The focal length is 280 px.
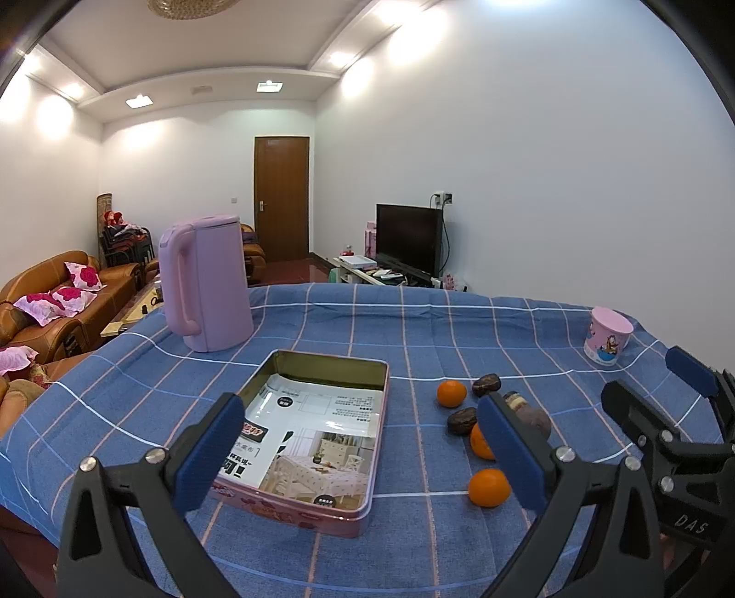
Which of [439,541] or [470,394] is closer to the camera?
[439,541]

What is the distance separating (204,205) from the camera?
3465mm

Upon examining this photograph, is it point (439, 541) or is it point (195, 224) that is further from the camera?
point (195, 224)

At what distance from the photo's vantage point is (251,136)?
11.204 feet

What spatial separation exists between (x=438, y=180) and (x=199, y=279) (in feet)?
5.790

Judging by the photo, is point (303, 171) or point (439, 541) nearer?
point (439, 541)

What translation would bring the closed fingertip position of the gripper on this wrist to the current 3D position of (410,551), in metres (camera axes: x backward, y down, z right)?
(-0.024, 0.145, 0.039)

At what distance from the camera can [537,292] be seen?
120.2 centimetres

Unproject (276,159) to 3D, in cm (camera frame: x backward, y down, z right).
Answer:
(-374.1, -239.0, -128.4)

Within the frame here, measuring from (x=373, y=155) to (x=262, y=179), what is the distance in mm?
2195

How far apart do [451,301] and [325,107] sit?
4.116 m

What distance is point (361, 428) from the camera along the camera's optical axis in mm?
285

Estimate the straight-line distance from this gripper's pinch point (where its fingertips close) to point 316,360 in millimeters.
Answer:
223

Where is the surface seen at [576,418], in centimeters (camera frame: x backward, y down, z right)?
(-26.7, 13.5, 28.4)

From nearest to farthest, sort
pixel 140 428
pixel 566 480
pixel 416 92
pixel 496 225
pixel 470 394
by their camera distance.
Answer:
pixel 566 480 < pixel 140 428 < pixel 470 394 < pixel 496 225 < pixel 416 92

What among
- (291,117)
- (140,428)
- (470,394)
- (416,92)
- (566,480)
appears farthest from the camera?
(291,117)

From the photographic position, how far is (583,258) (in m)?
0.922

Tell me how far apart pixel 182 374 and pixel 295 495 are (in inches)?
10.31

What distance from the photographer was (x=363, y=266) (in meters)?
2.248

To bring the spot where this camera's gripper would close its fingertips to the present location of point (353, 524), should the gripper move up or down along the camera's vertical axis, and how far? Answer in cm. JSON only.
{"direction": "down", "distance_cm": 11.1}

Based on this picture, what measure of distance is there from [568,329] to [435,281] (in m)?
1.217

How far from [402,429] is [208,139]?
14.915 ft

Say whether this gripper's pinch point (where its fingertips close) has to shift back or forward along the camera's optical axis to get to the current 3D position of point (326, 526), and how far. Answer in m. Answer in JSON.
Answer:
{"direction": "forward", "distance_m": 0.033}

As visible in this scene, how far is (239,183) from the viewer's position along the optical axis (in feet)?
11.842

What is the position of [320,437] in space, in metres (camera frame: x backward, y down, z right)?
(-0.272, 0.128, -0.040)

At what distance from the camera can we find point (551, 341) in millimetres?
462

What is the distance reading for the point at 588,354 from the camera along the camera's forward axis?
41.1 cm
